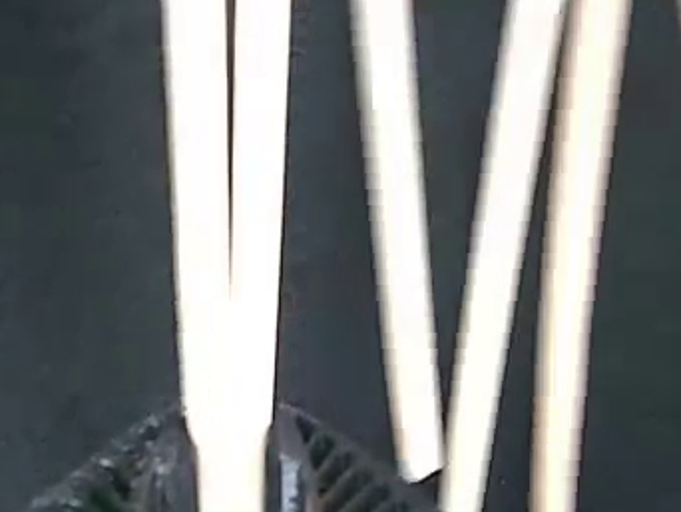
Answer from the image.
Please report the distance between the lens and the spot at pixel (x=614, y=32). 186 millimetres
how far between the spot at pixel (x=628, y=503) and the spot at pixel (x=311, y=333) 80 millimetres
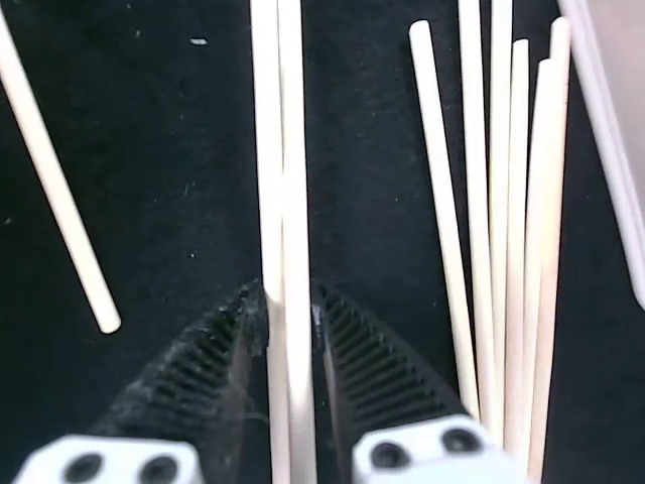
Please report the distance between the lens and the spot at pixel (x=90, y=152). 132 millimetres
how far between the spot at pixel (x=390, y=139) and the spot at pixel (x=639, y=179) 85 millimetres
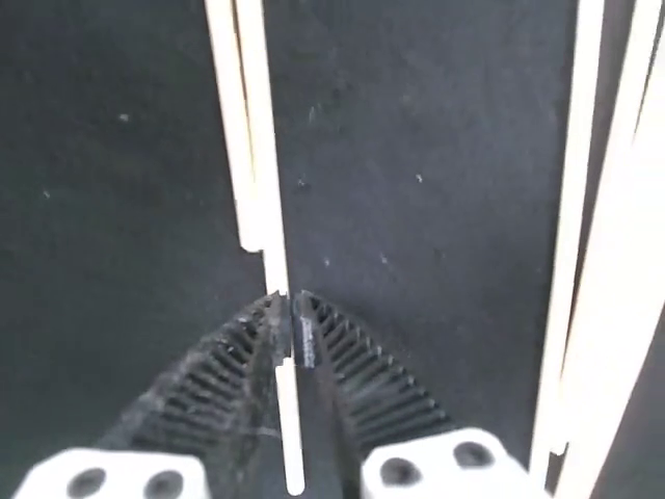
Please report the distance between the lens and the spot at pixel (x=89, y=357). 148 millimetres
how far between the spot at pixel (x=204, y=262) and the spot at pixel (x=82, y=426) 70 millimetres
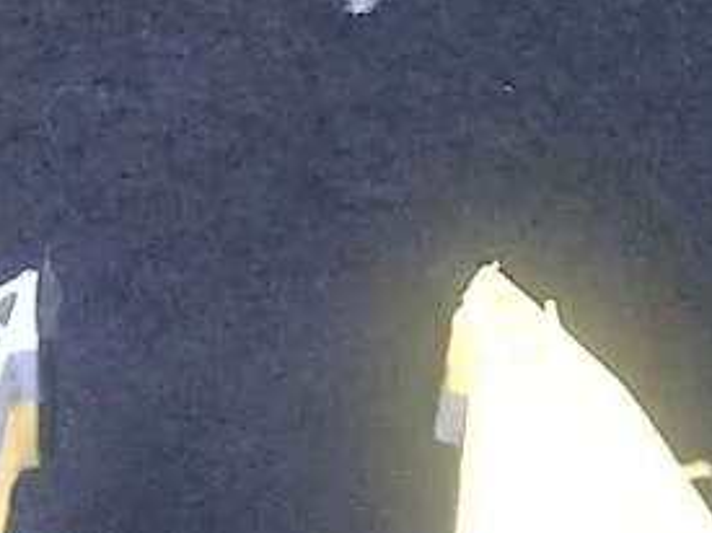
Please report the distance between the lens and the spot at pixel (x=156, y=360). 187 millimetres
how far between the spot at pixel (x=66, y=99) and the spot at pixel (x=412, y=65) 69 millimetres
